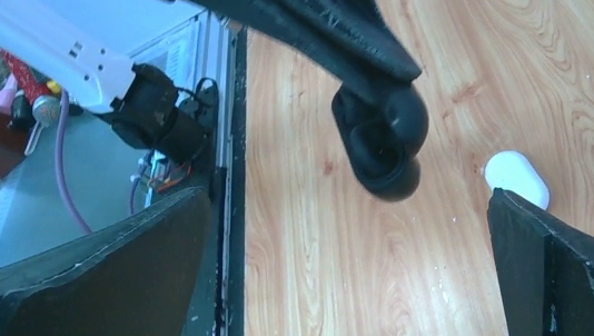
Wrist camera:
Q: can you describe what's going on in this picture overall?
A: a close-up wrist view looks down on a light wood-grain surface, with dark gripper parts at the edges. a small black object with an open hollow sits near the middle top, and a small white rounded item lies on the right. on the left there's a greyish area with some robot-like hardware, a purple cable and a few red items.
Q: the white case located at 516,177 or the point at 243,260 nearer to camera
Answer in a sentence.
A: Of the white case located at 516,177 and the point at 243,260, the shallower in depth is the white case located at 516,177.
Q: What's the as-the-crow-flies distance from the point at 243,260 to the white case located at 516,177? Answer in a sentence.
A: The vector from the point at 243,260 to the white case located at 516,177 has a length of 31.1 cm.
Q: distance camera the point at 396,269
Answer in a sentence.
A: Looking through the camera, the point at 396,269 is about 43.8 cm away.
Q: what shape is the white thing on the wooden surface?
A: a rounded oblong, like a pill
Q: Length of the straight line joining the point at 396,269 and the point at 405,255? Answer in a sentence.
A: A straight line from the point at 396,269 to the point at 405,255 would be 1.6 cm long.
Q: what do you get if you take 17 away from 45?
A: 28
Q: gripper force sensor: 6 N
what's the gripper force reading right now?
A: 6 N
